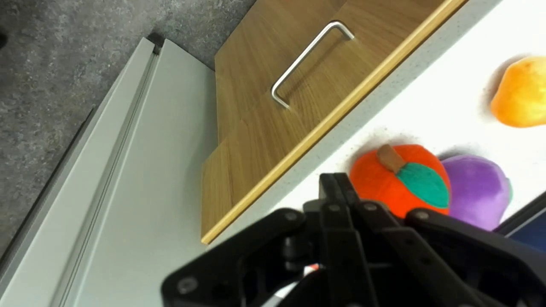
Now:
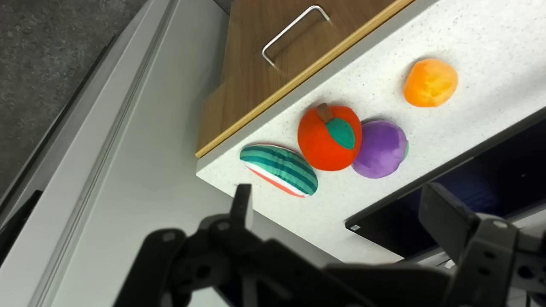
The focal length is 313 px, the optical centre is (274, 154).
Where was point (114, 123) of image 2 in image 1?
[85, 218]
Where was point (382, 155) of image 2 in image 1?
[480, 206]
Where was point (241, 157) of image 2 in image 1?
hidden
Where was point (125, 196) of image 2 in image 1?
out of view
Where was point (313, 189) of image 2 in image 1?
hidden
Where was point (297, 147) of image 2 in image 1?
hidden
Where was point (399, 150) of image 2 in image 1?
[503, 195]
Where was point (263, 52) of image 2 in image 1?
[273, 92]
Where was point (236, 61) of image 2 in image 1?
[232, 112]
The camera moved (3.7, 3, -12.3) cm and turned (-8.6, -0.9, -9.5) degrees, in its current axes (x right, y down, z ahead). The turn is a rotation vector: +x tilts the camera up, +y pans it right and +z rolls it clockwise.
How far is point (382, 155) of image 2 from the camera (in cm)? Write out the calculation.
In image 1: (480, 206)
Lens distortion: small
With the camera's turn undone = (480, 206) rotated by (8.6, 0.9, 9.5) degrees = (475, 192)
Parallax in x = 475 - 382 = 93 px
Pixels from centre = 475 - 274 = 201 px
Depth = (focal length · move right - pixels from centre · move ahead) / parallax = (313 · 3.7 - 201 · (-12.3)) / 93 = (1158.1 - (-2472.3)) / 93 = 3630.4 / 93 = 39.0 cm
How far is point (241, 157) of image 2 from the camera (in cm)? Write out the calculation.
In image 1: hidden, so can't triangulate
Depth by eye ≈ 45.7 cm
